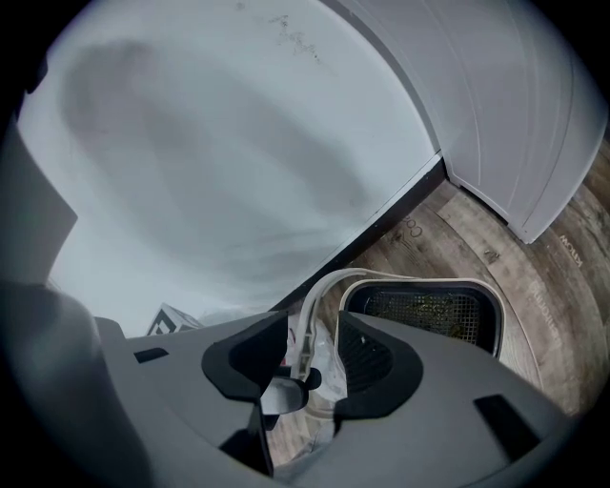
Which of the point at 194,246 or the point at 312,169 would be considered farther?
the point at 194,246

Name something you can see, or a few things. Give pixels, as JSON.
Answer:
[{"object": "handle", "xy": [307, 329]}]

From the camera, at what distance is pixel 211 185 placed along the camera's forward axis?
223 mm

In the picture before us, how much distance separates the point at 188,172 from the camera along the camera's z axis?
0.641ft

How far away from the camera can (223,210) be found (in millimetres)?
263

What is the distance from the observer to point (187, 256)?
1.061 feet

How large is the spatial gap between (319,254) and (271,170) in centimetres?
26.6

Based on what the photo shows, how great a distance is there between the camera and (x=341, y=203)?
30.8cm

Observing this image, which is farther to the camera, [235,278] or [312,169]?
[235,278]

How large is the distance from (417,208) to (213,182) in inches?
18.69

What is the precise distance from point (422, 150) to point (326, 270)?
428mm

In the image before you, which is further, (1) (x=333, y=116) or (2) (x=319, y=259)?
(2) (x=319, y=259)

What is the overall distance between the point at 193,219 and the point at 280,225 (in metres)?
0.194

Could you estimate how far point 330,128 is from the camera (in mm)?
197

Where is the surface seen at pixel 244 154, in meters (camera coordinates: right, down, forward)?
(-0.101, -0.141, 0.204)

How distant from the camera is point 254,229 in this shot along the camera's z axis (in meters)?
0.311

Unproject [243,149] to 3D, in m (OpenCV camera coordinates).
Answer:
(-0.101, -0.148, 0.197)

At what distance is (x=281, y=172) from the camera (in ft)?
0.784
